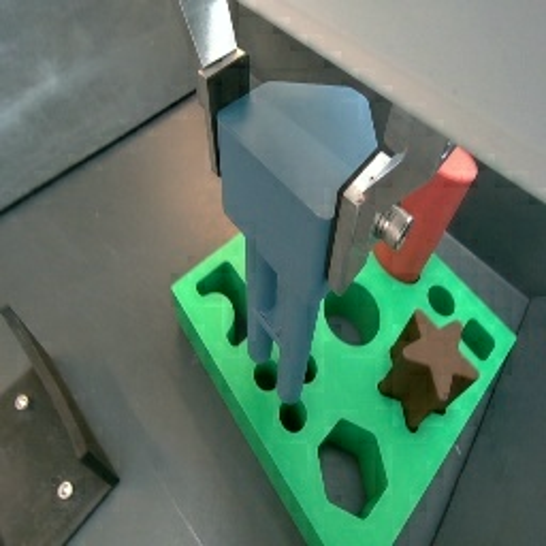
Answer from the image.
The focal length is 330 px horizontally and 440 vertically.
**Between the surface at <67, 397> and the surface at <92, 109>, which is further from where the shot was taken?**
The surface at <92, 109>.

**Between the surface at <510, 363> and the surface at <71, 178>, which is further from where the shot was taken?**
The surface at <71, 178>.

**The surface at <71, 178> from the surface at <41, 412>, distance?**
23.3 cm.

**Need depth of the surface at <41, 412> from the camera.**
29.0 cm.

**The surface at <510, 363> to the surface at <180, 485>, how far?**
33.9 cm.

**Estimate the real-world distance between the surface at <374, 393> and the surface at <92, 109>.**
43.0 cm.

